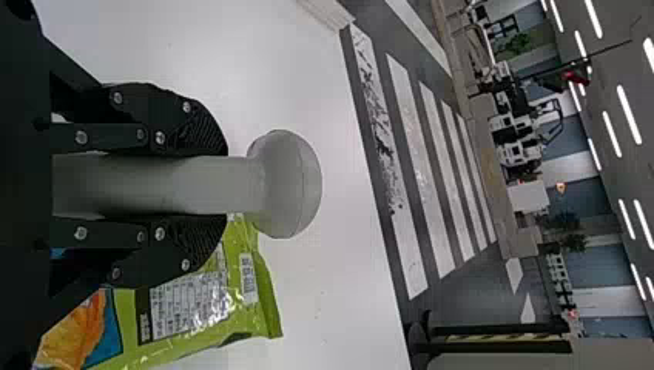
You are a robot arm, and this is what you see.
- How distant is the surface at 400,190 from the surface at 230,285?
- about 2.58 meters
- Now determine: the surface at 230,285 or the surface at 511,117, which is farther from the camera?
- the surface at 511,117
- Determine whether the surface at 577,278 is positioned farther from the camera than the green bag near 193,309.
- yep
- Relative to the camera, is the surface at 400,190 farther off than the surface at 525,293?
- nope
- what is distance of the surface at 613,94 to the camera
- about 7.43 meters
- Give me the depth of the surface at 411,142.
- about 3.32 meters
